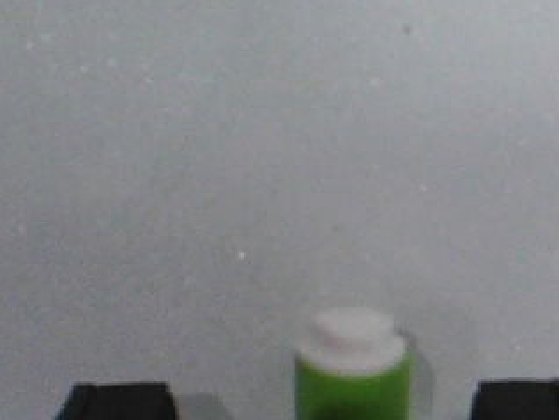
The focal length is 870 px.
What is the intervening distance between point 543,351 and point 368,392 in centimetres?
2.7

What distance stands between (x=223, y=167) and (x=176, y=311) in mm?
22

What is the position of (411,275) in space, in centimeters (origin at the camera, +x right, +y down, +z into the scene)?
(1.8, 0.9, 12.1)

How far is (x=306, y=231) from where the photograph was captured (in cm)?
12.0

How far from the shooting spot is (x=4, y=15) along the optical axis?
117mm

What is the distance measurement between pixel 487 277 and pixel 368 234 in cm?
1.8

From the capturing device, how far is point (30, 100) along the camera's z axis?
0.118m

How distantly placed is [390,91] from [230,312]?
0.124 feet

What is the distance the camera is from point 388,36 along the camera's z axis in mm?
115

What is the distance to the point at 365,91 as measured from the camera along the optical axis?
11.7 cm

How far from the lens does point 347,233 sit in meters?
0.120

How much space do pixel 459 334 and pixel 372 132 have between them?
3.1 cm

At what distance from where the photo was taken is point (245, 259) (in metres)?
0.121

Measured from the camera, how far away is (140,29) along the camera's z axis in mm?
116

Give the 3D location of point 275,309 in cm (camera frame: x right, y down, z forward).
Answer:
(-0.1, 1.4, 12.3)

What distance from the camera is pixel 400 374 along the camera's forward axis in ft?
0.379

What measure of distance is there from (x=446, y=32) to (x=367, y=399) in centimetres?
4.9

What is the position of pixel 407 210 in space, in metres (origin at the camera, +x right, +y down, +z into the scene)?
(0.018, 0.000, 0.119)
